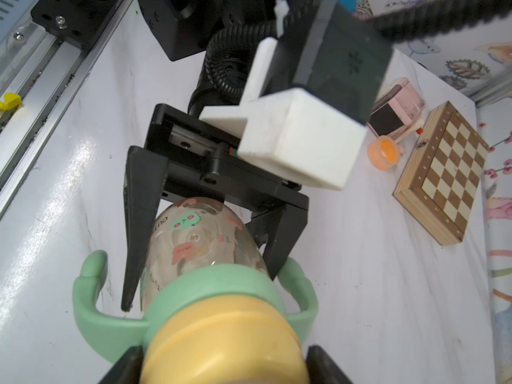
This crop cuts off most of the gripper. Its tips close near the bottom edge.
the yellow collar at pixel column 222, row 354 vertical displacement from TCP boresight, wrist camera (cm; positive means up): +2.3
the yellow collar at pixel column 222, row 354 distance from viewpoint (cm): 7.2
